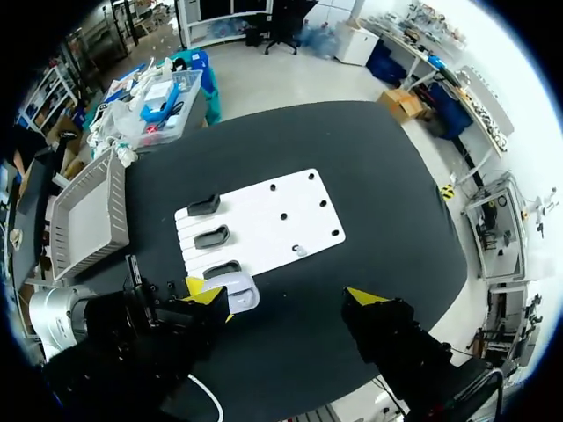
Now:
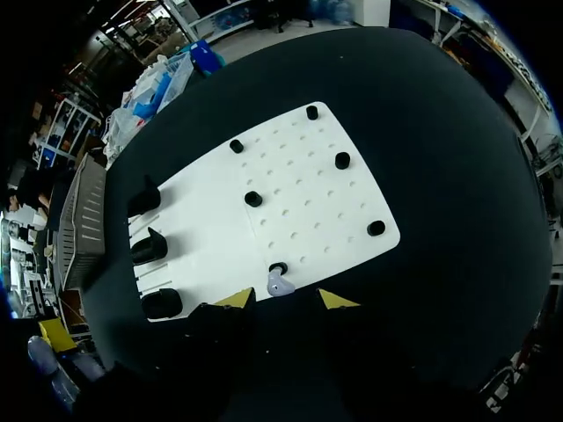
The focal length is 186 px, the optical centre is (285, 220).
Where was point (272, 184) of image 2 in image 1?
[292, 210]
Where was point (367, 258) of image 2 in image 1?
[331, 245]
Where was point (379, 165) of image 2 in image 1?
[338, 206]
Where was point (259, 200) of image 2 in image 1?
[286, 217]
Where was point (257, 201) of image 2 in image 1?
[285, 217]
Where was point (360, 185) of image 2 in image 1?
[329, 214]
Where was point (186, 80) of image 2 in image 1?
[194, 96]
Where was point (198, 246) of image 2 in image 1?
[248, 238]
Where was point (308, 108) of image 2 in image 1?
[310, 174]
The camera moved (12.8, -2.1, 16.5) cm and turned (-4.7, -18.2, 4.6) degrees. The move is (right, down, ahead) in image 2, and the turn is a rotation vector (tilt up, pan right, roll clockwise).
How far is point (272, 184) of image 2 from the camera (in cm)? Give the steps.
Match in image 1: (292, 210)
Lens distortion: small
With the camera's turn undone = (292, 210) rotated by (4.7, 18.2, -4.6) degrees = (353, 190)
Parallax in x = 353 − 272 = 81 px
Pixels from centre = 353 − 285 = 68 px
Depth = (focal length × move right − pixels from centre × move ahead) ÷ parallax = (186 × 12.8 − 68 × 16.5) ÷ 81 = (2380.8 − 1122) ÷ 81 = 1258.8 ÷ 81 = 15.5 cm
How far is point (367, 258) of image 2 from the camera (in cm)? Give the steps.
Match in image 1: (331, 245)
Lens distortion: too large to triangulate
Depth ≈ 13.3 cm
